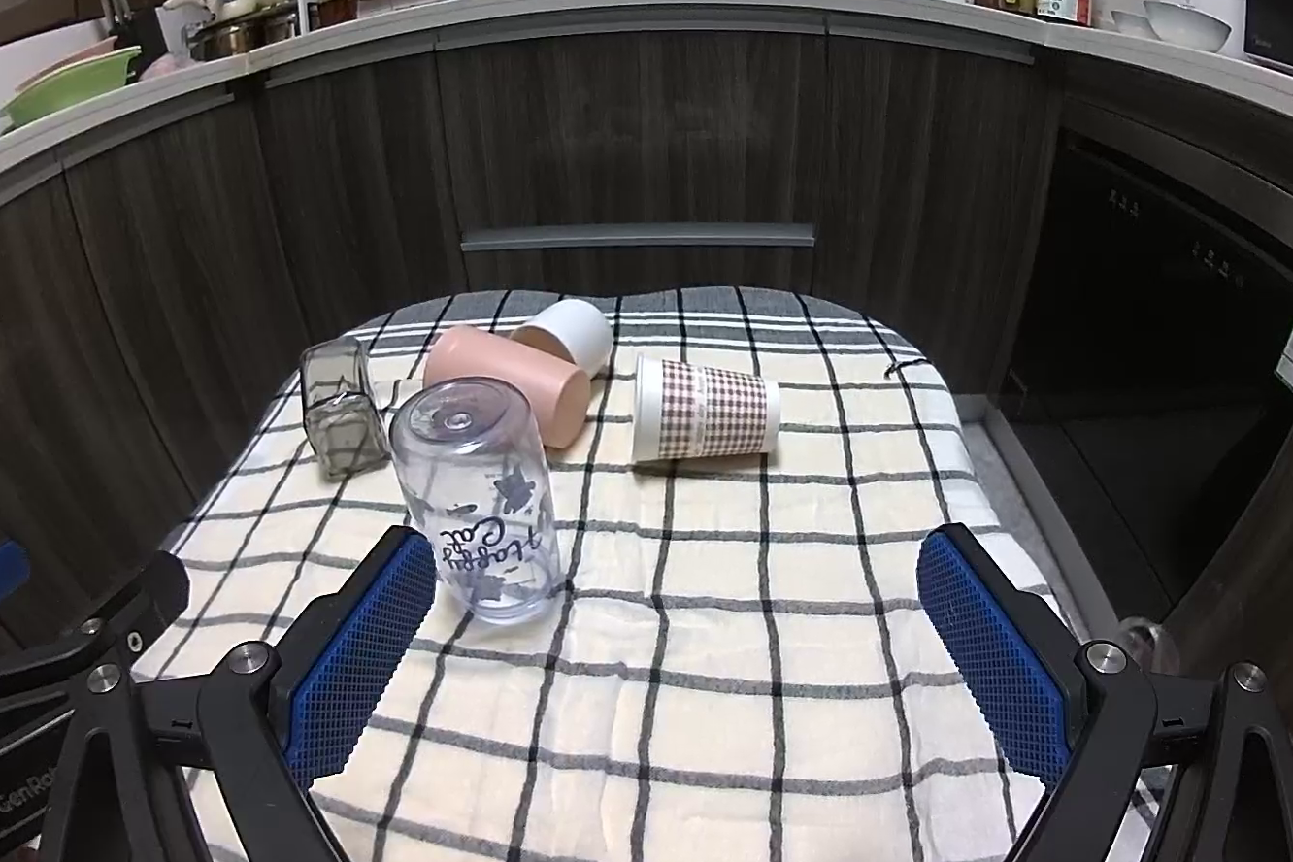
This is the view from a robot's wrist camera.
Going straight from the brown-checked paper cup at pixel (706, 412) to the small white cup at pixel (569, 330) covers 5.2 in.
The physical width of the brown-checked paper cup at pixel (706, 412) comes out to 2.4 in.
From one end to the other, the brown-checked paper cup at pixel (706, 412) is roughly 3.7 in.
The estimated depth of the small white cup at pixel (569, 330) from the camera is 17.4 in.
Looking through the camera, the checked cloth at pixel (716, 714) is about 9.7 in away.
